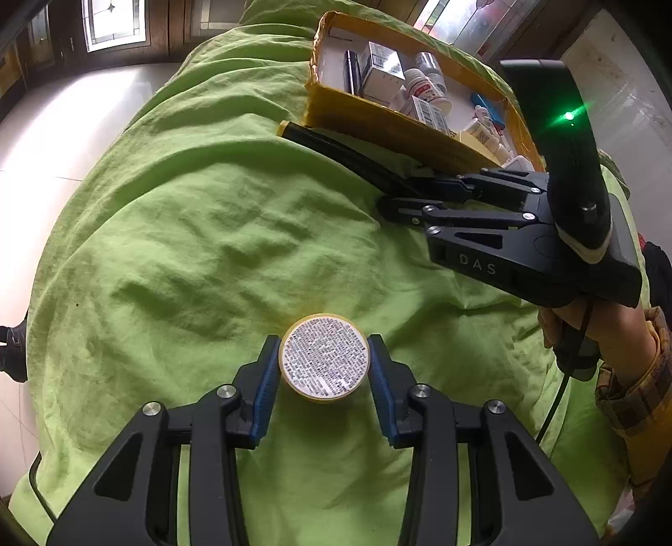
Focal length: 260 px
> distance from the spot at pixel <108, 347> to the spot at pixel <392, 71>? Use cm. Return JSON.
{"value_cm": 28.5}
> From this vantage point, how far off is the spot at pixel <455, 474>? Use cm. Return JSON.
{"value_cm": 4.1}
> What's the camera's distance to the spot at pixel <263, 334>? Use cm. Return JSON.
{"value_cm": 12.3}
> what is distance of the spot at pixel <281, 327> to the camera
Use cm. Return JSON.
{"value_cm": 12.7}
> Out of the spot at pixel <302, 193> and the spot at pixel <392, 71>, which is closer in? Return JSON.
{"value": "spot at pixel <302, 193>"}
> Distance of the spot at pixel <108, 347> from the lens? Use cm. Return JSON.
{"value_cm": 7.5}
